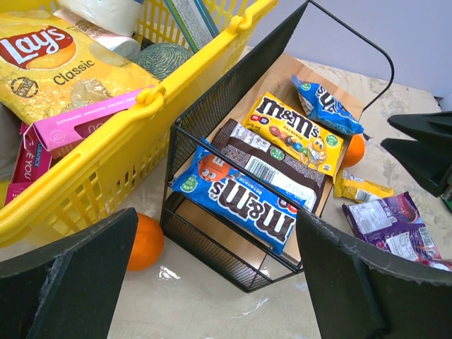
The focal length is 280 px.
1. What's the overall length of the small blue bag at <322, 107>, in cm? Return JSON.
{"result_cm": 10.4}
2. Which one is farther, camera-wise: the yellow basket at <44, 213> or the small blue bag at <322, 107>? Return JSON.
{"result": "small blue bag"}
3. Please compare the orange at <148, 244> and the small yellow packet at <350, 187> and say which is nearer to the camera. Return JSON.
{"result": "orange"}
